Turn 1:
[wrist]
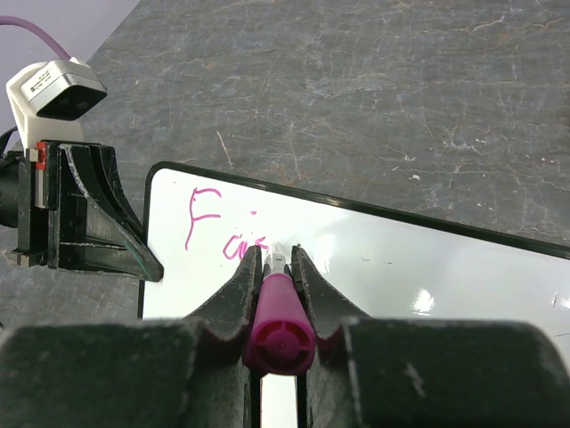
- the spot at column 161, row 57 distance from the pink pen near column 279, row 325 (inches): 23.6
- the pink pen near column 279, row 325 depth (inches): 2.9
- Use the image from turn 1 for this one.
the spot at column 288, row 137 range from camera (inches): 16.7
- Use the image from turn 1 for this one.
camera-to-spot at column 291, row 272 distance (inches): 4.9
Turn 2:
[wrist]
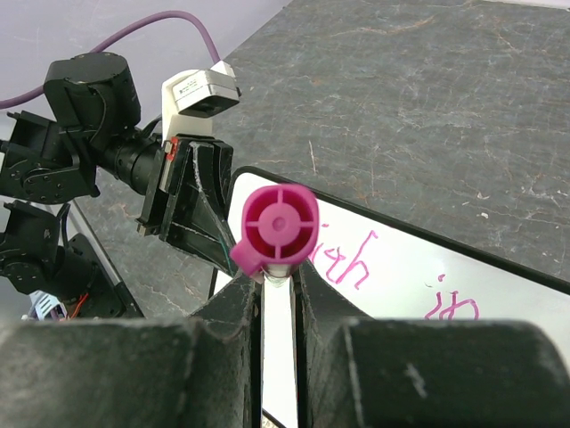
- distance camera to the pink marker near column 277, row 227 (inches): 3.0
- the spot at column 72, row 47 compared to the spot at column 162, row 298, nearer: spot at column 162, row 298
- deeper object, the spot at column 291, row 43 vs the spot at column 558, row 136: spot at column 291, row 43
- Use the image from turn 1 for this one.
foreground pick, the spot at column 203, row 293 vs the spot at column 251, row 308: spot at column 251, row 308
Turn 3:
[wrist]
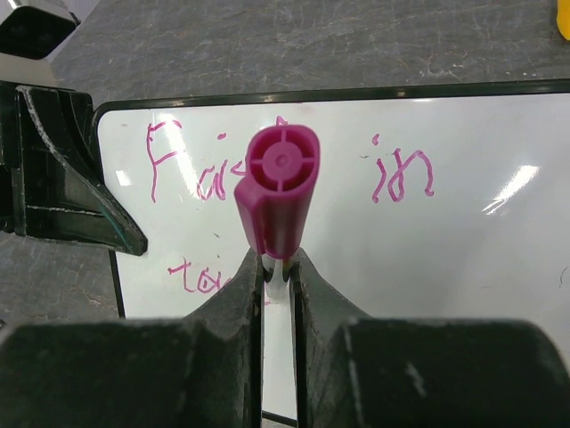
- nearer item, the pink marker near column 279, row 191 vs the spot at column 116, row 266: pink marker near column 279, row 191
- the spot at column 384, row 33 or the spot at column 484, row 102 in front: spot at column 484, row 102
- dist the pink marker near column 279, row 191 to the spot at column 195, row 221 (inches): 6.5
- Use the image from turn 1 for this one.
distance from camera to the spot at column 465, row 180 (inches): 13.5
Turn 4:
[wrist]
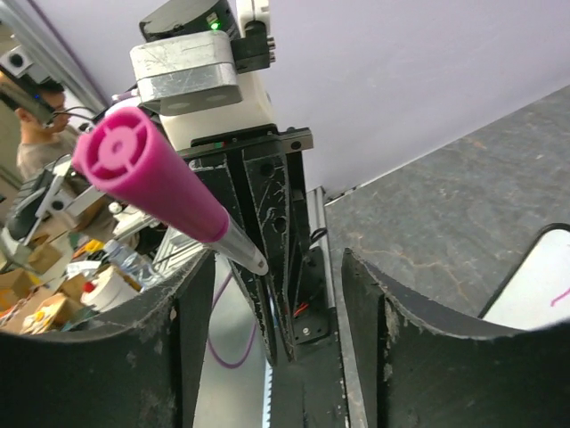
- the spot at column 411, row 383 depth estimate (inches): 2.8
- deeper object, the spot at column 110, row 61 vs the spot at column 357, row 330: spot at column 110, row 61
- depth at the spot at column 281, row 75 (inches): 27.2
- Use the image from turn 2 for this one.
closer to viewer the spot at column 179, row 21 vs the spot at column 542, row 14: spot at column 542, row 14
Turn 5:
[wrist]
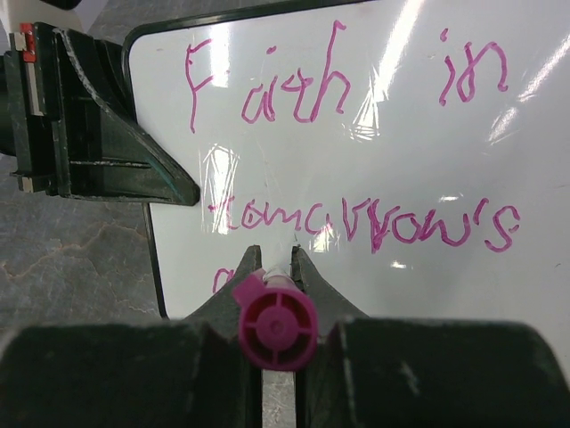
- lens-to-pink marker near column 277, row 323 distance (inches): 2.4
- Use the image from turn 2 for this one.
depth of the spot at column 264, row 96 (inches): 24.4
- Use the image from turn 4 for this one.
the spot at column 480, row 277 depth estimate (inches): 18.0
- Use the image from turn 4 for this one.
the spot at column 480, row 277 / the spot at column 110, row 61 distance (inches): 28.9
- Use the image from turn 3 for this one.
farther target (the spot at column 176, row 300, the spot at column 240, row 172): spot at column 176, row 300
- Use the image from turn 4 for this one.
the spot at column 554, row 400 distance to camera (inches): 1.5
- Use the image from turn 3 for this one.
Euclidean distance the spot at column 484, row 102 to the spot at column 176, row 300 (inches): 8.4
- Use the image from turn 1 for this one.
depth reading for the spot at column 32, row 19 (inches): 22.8
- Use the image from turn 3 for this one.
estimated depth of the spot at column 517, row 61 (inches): 12.7
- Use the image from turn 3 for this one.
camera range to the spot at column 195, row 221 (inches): 8.6
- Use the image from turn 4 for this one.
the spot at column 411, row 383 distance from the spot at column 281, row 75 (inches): 27.4
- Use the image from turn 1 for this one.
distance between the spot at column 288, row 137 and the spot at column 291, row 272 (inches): 12.7
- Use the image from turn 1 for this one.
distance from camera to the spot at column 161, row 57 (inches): 22.2
